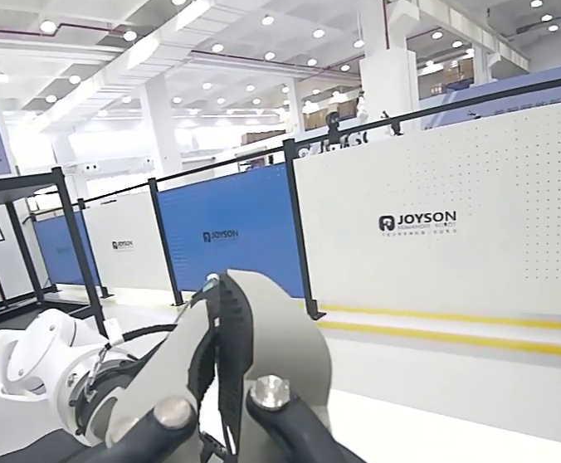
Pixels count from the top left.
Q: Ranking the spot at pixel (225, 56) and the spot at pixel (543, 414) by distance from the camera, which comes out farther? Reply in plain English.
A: Probably the spot at pixel (225, 56).
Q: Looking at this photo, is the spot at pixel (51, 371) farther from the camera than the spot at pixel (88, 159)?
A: no
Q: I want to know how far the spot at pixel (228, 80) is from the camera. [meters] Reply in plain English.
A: It's 6.35 m away.
